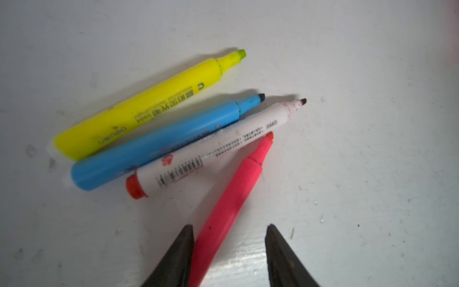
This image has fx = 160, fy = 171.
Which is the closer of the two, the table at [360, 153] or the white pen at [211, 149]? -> the white pen
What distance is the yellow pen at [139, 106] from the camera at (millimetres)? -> about 89 millimetres
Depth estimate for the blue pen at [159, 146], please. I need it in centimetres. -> about 9.0 centimetres
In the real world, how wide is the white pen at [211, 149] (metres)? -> about 0.014 metres
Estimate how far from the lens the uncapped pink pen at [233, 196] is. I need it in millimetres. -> about 103 millimetres
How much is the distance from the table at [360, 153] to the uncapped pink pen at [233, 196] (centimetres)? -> about 12.6 centimetres
